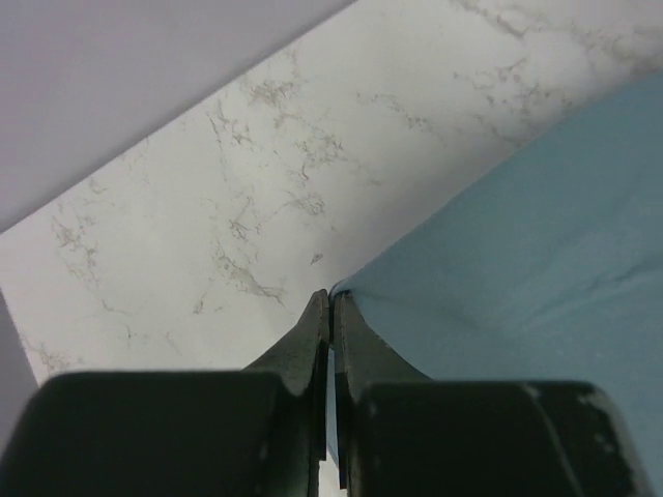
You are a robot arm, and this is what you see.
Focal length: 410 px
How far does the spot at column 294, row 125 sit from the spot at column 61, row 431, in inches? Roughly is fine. 13 inches
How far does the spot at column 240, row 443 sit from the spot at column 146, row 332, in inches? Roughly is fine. 14 inches
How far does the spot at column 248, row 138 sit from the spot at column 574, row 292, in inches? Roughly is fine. 10 inches
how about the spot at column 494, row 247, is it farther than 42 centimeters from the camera Nope.
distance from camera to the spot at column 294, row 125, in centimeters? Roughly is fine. I'd estimate 34 centimeters.
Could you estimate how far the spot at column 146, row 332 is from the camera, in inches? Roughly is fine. Its depth is about 14 inches.
